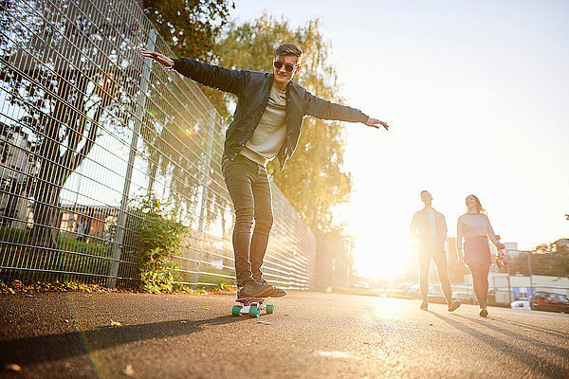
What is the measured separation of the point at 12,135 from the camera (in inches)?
120

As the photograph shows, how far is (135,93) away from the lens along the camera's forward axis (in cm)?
494

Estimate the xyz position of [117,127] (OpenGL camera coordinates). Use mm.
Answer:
(-1802, 669, -4516)

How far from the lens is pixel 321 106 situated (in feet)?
12.3

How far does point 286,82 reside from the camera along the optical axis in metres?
3.54

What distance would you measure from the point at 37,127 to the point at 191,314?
6.26 ft

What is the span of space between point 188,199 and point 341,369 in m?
5.15

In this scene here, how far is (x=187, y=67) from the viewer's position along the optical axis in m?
3.24

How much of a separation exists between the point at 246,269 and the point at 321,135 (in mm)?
11787

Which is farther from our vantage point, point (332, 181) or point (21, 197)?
point (332, 181)

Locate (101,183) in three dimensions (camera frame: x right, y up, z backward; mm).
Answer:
(-1852, 63, -4254)

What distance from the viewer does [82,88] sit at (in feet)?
12.6

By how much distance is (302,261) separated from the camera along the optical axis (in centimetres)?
1892

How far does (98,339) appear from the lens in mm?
1704

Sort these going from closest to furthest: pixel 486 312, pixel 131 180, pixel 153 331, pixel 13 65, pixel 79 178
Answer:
pixel 153 331, pixel 13 65, pixel 79 178, pixel 131 180, pixel 486 312

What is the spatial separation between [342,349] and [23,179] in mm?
2719

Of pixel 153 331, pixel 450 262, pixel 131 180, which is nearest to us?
pixel 153 331

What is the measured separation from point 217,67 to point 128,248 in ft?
8.50

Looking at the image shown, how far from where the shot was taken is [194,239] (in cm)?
662

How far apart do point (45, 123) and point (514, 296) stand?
4128 cm

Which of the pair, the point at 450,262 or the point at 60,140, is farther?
the point at 450,262

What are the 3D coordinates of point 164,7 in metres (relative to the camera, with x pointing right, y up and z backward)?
(-2.48, 3.78, -8.67)

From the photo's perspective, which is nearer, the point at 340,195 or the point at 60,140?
the point at 60,140
